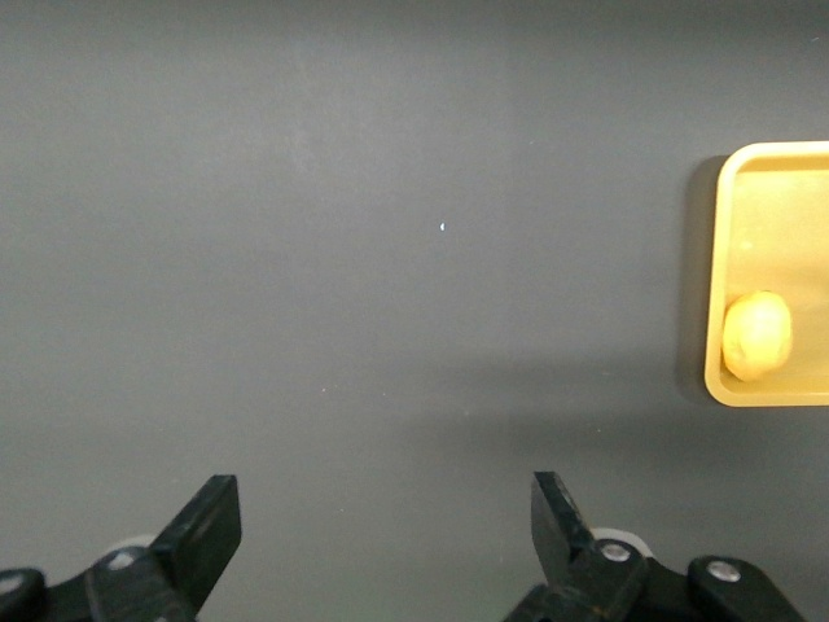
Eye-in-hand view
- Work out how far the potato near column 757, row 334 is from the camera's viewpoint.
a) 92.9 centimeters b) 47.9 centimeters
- b)
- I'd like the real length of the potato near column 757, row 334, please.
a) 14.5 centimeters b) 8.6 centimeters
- b)
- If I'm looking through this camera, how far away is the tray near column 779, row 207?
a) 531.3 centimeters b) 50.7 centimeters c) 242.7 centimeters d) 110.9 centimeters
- b)
